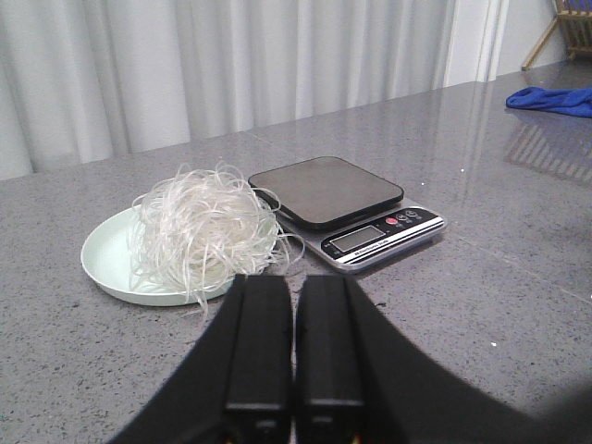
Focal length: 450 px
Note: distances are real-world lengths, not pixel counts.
pixel 138,362 / pixel 438,247 distance - 300 millimeters
farther of pixel 138,362 and pixel 438,247 - pixel 438,247
pixel 184,15 depth - 719 millimeters
viewer distance to pixel 277,390 - 75 millimeters
estimated depth of pixel 234,17 - 745 millimeters
estimated 3D distance, pixel 511,133 to pixel 564,164 - 146 millimeters
lens-to-pixel 511,133 distance - 803 millimeters
pixel 564,164 depth estimate - 673 millimeters
